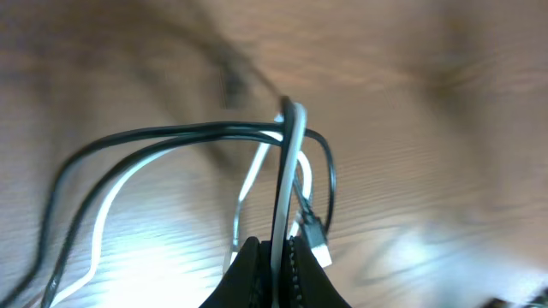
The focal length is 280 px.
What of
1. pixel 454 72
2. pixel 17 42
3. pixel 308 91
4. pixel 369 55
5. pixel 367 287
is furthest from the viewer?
pixel 454 72

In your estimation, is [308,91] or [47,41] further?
[308,91]

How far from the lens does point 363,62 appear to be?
0.299 m

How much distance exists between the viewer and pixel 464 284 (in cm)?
43.8

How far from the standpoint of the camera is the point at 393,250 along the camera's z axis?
1.127 feet

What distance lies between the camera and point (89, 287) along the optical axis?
18.6 cm

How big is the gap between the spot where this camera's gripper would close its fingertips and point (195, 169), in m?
0.138

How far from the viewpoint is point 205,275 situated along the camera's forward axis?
226 millimetres

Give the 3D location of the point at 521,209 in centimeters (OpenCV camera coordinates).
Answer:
(46.7, 10.4, 52.5)

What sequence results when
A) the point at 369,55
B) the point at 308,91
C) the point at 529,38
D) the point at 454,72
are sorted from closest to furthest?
the point at 308,91 < the point at 369,55 < the point at 454,72 < the point at 529,38

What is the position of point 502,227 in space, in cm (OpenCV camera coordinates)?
(40.3, 12.9, 49.0)

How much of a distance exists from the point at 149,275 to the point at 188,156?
3.67 inches

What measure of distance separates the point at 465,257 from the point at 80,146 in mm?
522

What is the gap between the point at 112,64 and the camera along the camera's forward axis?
184mm

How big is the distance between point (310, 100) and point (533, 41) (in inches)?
20.71

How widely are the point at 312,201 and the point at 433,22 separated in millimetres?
288

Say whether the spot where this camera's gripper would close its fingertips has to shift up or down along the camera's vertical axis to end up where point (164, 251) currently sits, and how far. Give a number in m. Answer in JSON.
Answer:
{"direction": "down", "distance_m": 0.040}

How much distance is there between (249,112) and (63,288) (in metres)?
0.178

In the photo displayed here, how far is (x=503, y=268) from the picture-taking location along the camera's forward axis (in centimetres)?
50.3

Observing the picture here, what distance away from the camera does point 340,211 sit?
0.968ft

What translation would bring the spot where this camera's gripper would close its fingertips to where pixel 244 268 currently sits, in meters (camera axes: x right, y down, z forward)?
(-0.007, -0.005, -0.025)

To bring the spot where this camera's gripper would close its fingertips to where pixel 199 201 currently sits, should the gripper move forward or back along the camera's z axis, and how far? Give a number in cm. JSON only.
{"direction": "forward", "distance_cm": 12.5}

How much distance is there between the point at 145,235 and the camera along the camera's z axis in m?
0.201

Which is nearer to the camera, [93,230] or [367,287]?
[93,230]

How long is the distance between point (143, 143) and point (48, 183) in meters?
0.060

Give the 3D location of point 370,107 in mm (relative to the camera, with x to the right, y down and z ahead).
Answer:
(105, -53, 309)

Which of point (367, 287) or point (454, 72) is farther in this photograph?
point (454, 72)
